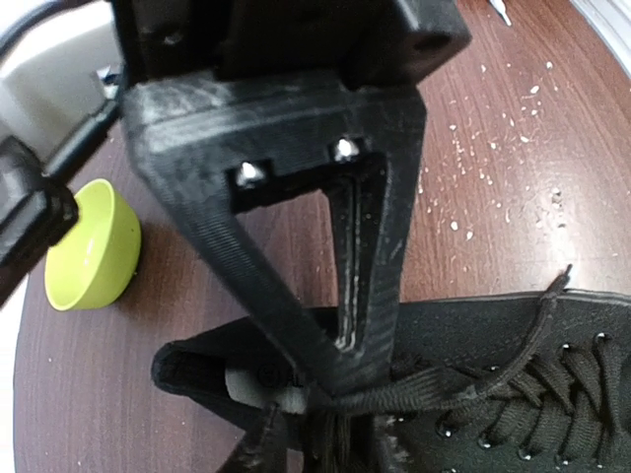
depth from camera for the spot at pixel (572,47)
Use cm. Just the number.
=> 17.8
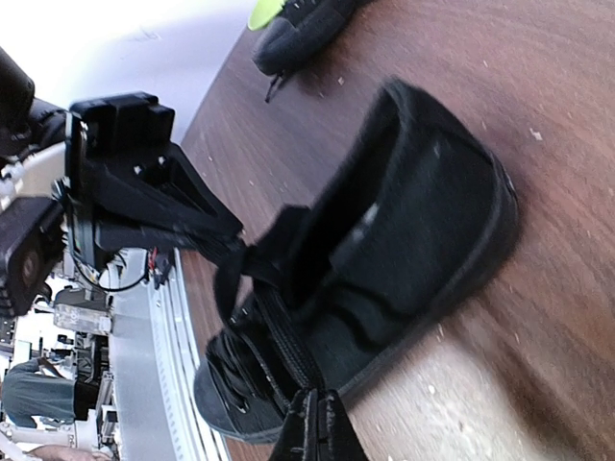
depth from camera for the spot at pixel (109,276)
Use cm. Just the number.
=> 73.6
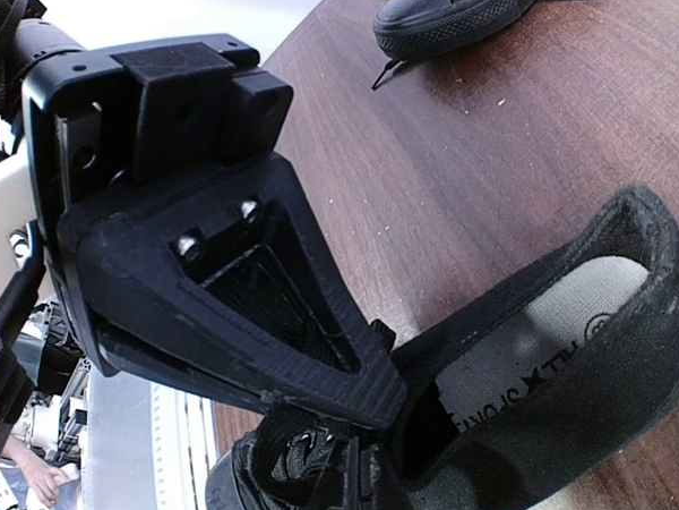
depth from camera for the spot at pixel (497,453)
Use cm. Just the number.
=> 8.4
